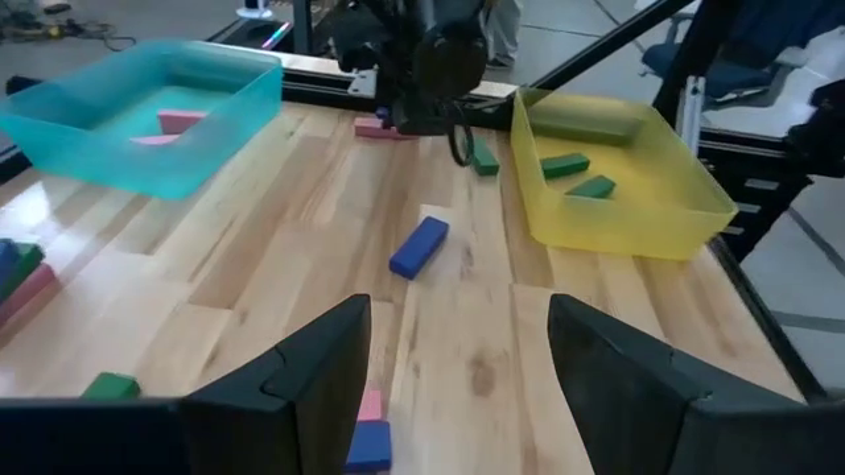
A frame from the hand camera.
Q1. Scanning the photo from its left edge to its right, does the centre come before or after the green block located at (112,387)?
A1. after

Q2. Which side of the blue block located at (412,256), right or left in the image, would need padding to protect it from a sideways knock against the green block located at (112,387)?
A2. left

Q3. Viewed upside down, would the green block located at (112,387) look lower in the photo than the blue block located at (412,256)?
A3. no

